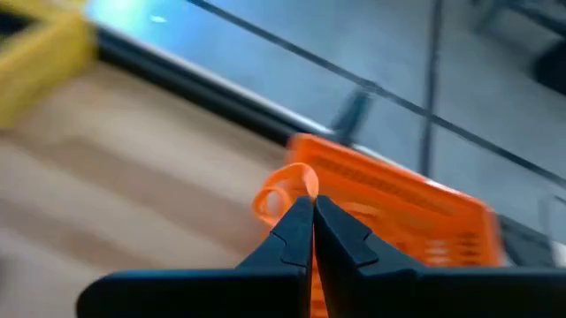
- How far away does the orange basket seen at (416, 212) sit from the point where this was shot?
[1] 44.0 cm
[2] 22.7 cm
- [2]
- Pick the farther one: the spot at (430, 39) or the spot at (256, 119).
[1] the spot at (430, 39)
[2] the spot at (256, 119)
- [1]
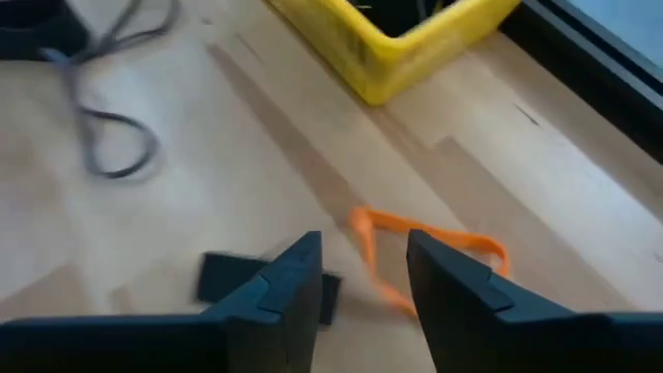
- How far away does the spot at (519, 21) sit from the point where this was shot?
[1] 5.6 cm
[2] 17.8 cm
[3] 10.0 cm
- [2]
